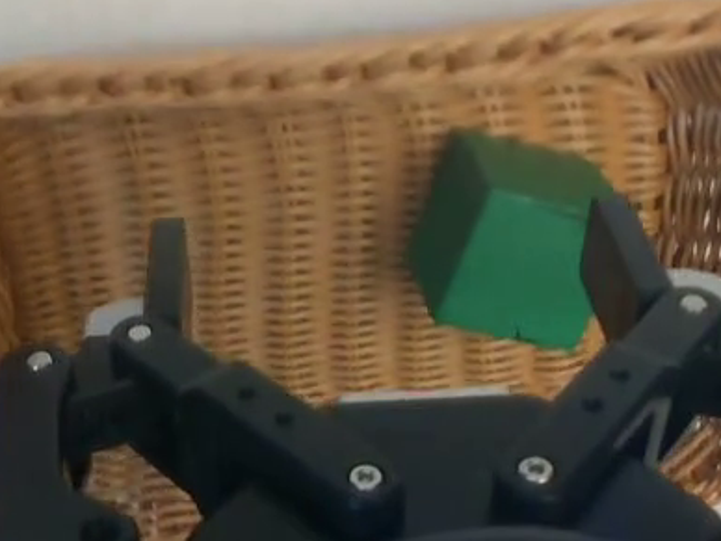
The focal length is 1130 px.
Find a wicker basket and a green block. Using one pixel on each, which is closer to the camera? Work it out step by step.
Wicker basket: at (190, 73), depth ≈ 31.9 cm
Green block: at (500, 268), depth ≈ 35.2 cm
Depths: 31.9 < 35.2
Closer to the camera: wicker basket
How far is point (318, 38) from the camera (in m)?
0.376
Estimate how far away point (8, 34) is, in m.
0.369
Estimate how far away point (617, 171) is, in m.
0.397
